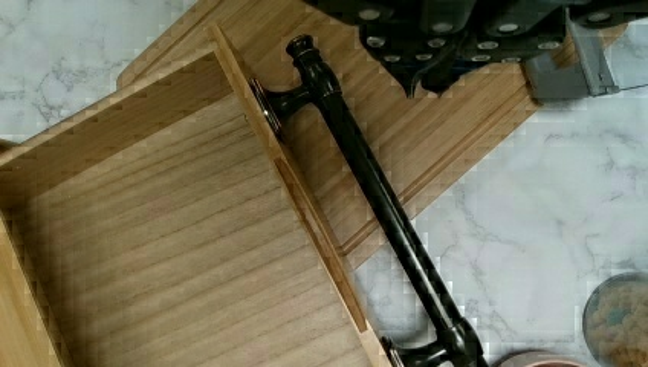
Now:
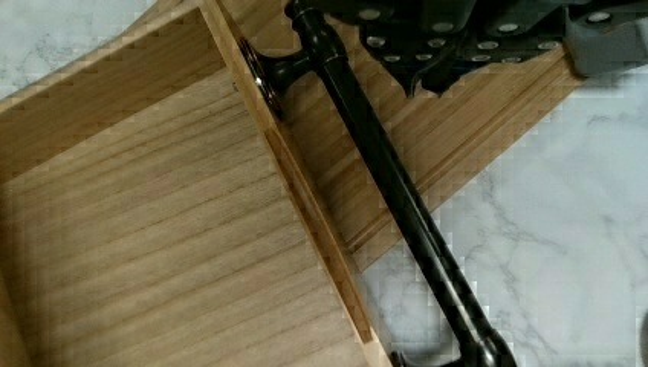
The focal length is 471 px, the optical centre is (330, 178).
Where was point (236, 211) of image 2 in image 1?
[245, 220]
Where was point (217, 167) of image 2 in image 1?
[228, 182]
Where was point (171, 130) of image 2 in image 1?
[185, 149]
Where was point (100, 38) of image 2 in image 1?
[112, 62]
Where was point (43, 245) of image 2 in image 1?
[74, 252]
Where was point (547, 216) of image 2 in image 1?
[510, 220]
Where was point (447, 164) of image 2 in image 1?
[426, 176]
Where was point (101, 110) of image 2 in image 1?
[124, 134]
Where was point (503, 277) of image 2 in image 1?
[473, 272]
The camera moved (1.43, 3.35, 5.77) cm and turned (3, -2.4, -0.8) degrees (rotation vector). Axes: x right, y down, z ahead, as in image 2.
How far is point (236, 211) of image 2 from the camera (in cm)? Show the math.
In image 1: (245, 220)
Lens distortion: small
With the camera's turn undone = (245, 220) rotated by (-3, 2.4, 0.8) degrees = (264, 244)
Disparity in y = 244 − 211 = 33 px
Pixels from centre = 244 − 178 = 66 px
Depth = (focal length × move down − pixels from centre × move ahead) ÷ disparity = (471 × 3.35 − 66 × 5.77) ÷ 33 = (1577.85 − 380.82) ÷ 33 = 1197.03 ÷ 33 = 36.3 cm
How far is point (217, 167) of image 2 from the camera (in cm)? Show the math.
In image 1: (228, 182)
Lens distortion: small
With the camera's turn undone = (228, 182) rotated by (-3, 2.4, 0.8) degrees = (248, 205)
Disparity in y = 205 − 167 = 38 px
Pixels from centre = 205 − 178 = 27 px
Depth = (focal length × move down − pixels from centre × move ahead) ÷ disparity = (471 × 3.35 − 27 × 5.77) ÷ 38 = (1577.85 − 155.79) ÷ 38 = 1422.06 ÷ 38 = 37.4 cm
